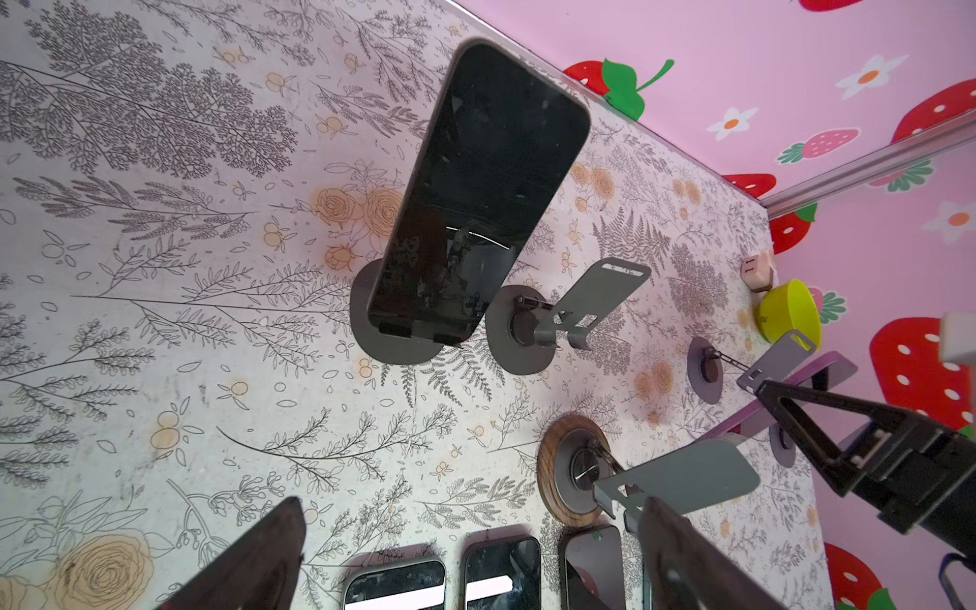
> Determine the left-right offset of the phone stand at (523, 321) from the fingertips. (Unit: inches) Format: JSON Count left as positive.
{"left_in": -2.0}
> Find the distance between the phone stand at (523, 321) and the camera. (Unit: inches) Format: JSON
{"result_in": 12.9}
> lateral delta fingertips to the wooden disc
(Unit: inches) Format: JSON Use signs: + is left.
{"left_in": -3.8}
> how far forward along the approach axis is the wooden disc relative to the finger tips
(Unit: inches) Format: JSON
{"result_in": 7.6}
